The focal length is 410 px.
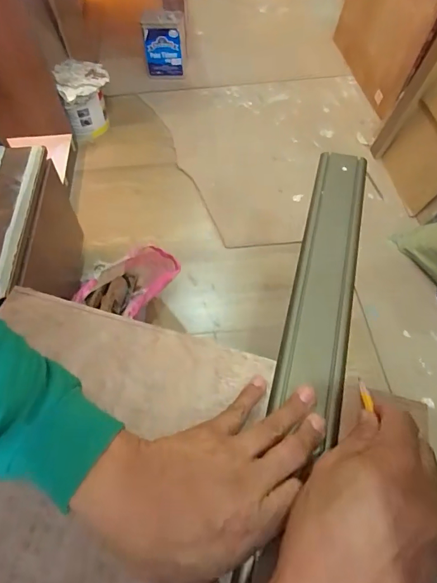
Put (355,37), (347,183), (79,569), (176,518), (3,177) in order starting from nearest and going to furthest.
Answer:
(176,518) < (79,569) < (347,183) < (3,177) < (355,37)

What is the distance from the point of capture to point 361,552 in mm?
273

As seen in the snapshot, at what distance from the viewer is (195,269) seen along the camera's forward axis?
3.706 ft

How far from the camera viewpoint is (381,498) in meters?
0.281

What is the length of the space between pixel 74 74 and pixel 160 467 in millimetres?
1234

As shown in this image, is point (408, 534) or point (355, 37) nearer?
point (408, 534)

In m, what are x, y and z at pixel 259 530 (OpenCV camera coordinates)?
(0.026, 0.152, 0.326)

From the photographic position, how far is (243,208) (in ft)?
3.944

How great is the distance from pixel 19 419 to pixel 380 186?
1164mm

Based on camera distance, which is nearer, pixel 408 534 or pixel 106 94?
pixel 408 534

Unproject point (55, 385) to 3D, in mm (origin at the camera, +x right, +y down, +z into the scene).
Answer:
(-126, 65, 335)

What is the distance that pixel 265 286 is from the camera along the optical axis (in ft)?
3.663

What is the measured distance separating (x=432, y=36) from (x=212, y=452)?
4.222ft

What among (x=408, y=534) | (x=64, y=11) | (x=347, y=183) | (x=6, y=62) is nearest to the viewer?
(x=408, y=534)

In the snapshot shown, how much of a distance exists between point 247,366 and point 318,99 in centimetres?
131.5

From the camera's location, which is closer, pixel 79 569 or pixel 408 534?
pixel 408 534

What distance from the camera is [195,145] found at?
51.84 inches

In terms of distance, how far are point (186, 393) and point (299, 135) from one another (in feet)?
3.773

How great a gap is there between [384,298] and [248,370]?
0.766m

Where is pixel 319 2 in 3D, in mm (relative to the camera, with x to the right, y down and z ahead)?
(478, -1352, 1671)

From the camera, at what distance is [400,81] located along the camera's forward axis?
1.234m

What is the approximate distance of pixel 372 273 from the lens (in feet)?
3.688

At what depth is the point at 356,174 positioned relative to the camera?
1.717 feet
